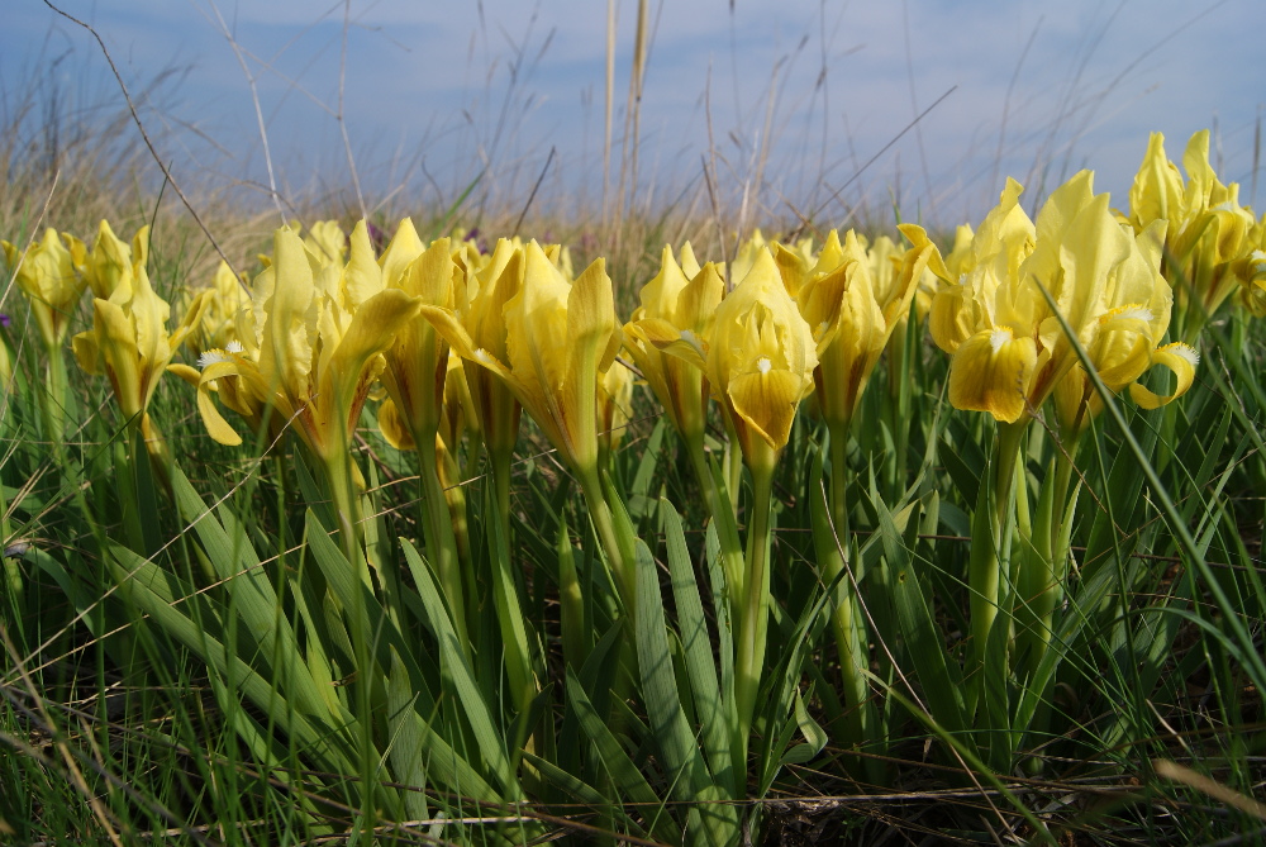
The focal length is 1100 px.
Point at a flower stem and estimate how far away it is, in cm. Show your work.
Location: (753, 610)
Opposite edges: (741, 770), (766, 464)
Apparent size = √((766 - 741)² + (770 - 464)²) = 307 px
Physical size ≈ 7.6 cm
Distance = focal length · physical size / apparent size = 1100 · 7.6 / 307 = 27.2 cm
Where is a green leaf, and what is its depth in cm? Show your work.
Location: (698, 651)
Opposite edges: (665, 499), (736, 795)
Apparent size = √((736 - 665)² + (795 - 499)²) = 304 px
Physical size ≈ 7.4 cm
Distance = focal length · physical size / apparent size = 1100 · 7.4 / 304 = 26.8 cm
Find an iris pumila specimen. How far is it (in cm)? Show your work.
Location: (1043, 350)
Opposite edges: (979, 665), (1085, 171)
Apparent size = √((1085 - 979)² + (665 - 171)²) = 505 px
Physical size ≈ 12.5 cm
Distance = focal length · physical size / apparent size = 1100 · 12.5 / 505 = 27.2 cm
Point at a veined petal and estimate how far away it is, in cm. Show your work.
Location: (286, 317)
Opposite edges: (286, 229), (293, 401)
Apparent size = √((293 - 286)² + (401 - 229)²) = 172 px
Physical size ≈ 4.2 cm
Distance = focal length · physical size / apparent size = 1100 · 4.2 / 172 = 26.9 cm
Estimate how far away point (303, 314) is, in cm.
26.9
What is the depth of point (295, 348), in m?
0.271
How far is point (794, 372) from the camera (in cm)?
25.5
